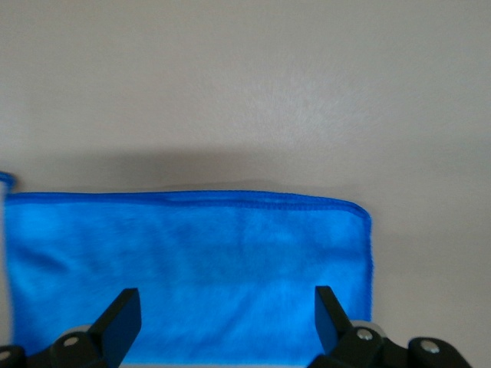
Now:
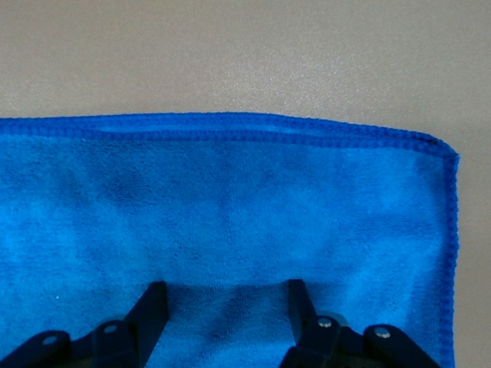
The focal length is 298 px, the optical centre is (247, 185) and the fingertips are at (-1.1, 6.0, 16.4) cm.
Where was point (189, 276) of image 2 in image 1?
[218, 283]
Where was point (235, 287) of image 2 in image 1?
[246, 290]
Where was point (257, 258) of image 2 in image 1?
[259, 273]
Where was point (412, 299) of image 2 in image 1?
[351, 297]
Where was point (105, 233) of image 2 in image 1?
[170, 258]
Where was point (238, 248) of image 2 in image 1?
[248, 267]
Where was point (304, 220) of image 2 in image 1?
[286, 251]
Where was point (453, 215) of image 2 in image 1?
[370, 250]
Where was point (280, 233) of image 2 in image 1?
[272, 259]
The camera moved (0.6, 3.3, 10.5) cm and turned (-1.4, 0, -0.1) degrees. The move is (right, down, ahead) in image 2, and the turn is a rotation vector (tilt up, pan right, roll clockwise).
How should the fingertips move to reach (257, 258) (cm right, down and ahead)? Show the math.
In image 1: (259, 273)
Lens distortion: small
With the camera's turn undone = (259, 273) rotated by (1.4, 0, 0.1) degrees = (259, 265)
Parallax in y = 265 - 258 = 7 px, too small to triangulate
Depth ~ 14.8 cm
Right of the camera = (x - centre x) * depth / focal length = (257 - 247) * 14.8 / 298 = 0.5 cm
Down from the camera = (y - centre y) * depth / focal length = (258 - 185) * 14.8 / 298 = 3.6 cm
Offset = (right, down, depth) - fingertips = (0.5, 3.6, 14.8) - (-1.1, 6.0, 16.4) = (1.6, -2.4, -1.6) cm
Would the fingertips close on that exact spot? no
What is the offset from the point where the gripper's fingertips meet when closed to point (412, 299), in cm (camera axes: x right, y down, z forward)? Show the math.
In image 1: (351, 297)
Lens distortion: small
With the camera's turn undone = (351, 297) rotated by (1.4, 0, 0.1) degrees = (350, 289)
Parallax in x = 350 - 412 = -62 px
Pixels from centre = 350 - 247 = 103 px
Depth = (focal length * move right - pixels from centre * move ahead) / parallax = (298 * 0.6 - 103 * 10.5) / (-62) = (178.8 - 1081.5) / (-62) = -902.7 / (-62) = 14.6 cm
Right of the camera = (x - centre x) * depth / focal length = (412 - 247) * 14.6 / 298 = 8.1 cm
Down from the camera = (y - centre y) * depth / focal length = (299 - 185) * 14.6 / 298 = 5.6 cm
Offset = (right, down, depth) - fingertips = (8.1, 5.6, 14.6) - (-1.1, 6.0, 16.4) = (9.2, -0.4, -1.8) cm
Would the fingertips close on that exact spot? no
